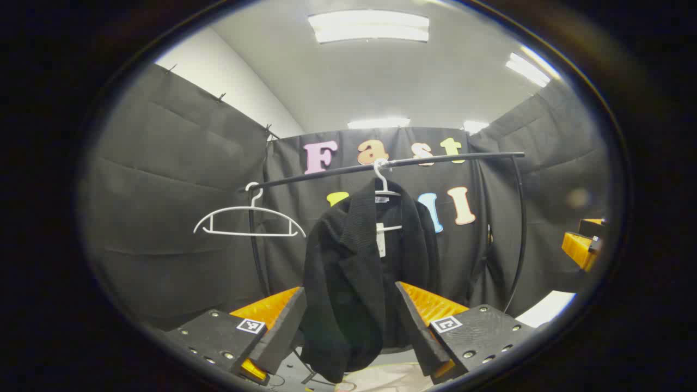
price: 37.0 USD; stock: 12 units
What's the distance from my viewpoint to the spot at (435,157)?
Approximately 16.7 inches
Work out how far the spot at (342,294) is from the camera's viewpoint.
Approximately 12.3 inches
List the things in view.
A dark garment, white hangers, a black rail, colourful letters, dark curtains, ceiling lights and black and orange gripper jaws.
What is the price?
37.0 USD
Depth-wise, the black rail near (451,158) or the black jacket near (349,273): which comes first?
The black jacket
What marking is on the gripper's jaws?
Black-and-white square markers
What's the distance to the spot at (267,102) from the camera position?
Approximately 63.7 inches
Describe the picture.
A fisheye view shows a robot gripper facing a dark garment on a hanger, with an empty white hanger beside it on a black rail and colourful letters on the dark backdrop behind.
